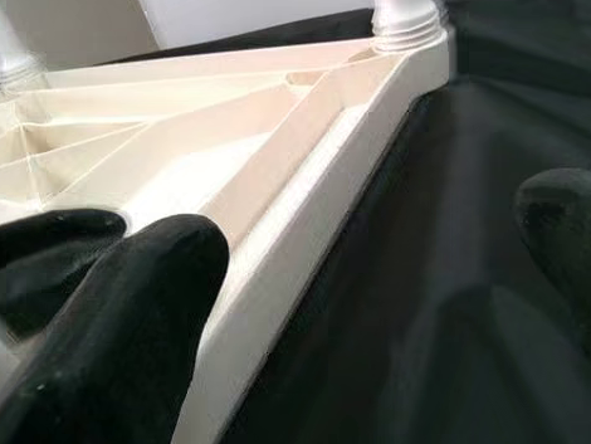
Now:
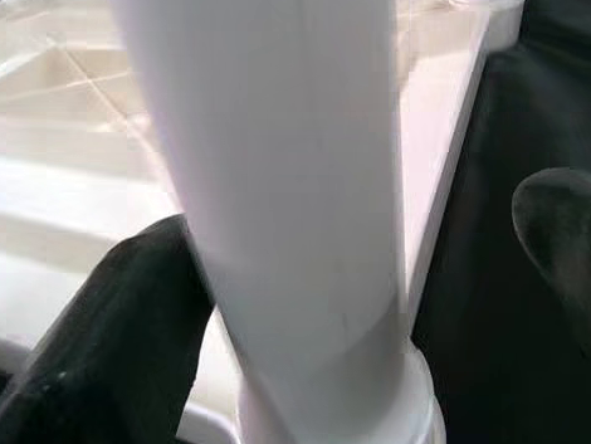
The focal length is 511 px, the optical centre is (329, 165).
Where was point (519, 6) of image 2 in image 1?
[445, 42]
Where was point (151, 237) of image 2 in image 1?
on the gripper
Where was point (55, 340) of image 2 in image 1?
on the gripper
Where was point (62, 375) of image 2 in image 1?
on the gripper
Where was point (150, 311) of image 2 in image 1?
on the gripper
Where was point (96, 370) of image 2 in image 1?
on the gripper
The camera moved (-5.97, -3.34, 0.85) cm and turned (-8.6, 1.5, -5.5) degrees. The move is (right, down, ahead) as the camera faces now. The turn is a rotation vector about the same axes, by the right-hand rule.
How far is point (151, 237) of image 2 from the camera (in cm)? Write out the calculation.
Same point in image 1: it moves with the camera, so can't triangulate
Depth by eye ~ 7.7 cm
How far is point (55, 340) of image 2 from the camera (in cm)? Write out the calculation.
Same point in image 1: it moves with the camera, so can't triangulate
Depth by eye ~ 6.1 cm
